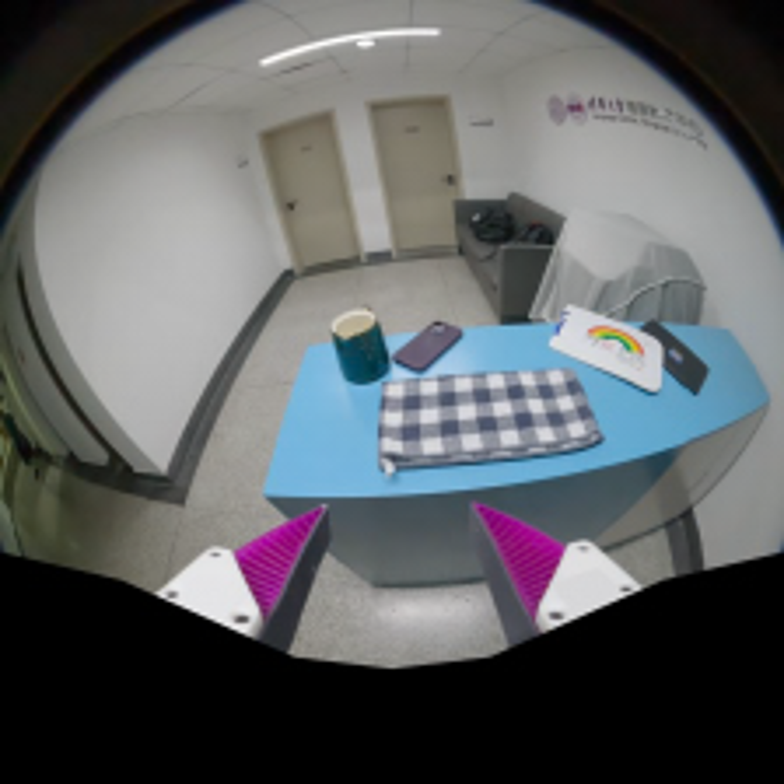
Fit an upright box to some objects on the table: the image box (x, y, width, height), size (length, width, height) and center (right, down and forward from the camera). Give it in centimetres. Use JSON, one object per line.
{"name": "checkered cloth", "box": [378, 368, 224, 104], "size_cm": [37.5, 18.3, 1.9], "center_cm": [16.6, 3.9, 49.9]}

